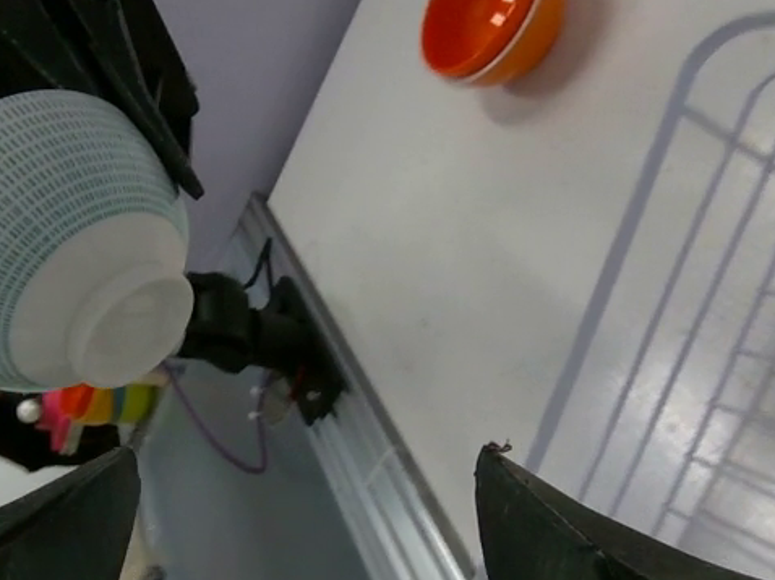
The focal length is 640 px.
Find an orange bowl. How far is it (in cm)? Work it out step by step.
Position in the image: (461, 54)
Edge pixels: (422, 42), (553, 42)
Apparent size = 553 - 422 = 131 px
Physical size ≈ 10.3 cm
Distance from the camera = focal length * physical size / apparent size = 640 * 10.3 / 131 = 50.3 cm
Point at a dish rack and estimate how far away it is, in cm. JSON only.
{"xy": [688, 426], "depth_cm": 35.1}
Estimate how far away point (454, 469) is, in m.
0.497
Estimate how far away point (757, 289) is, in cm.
33.1
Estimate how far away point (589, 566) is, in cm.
8.4
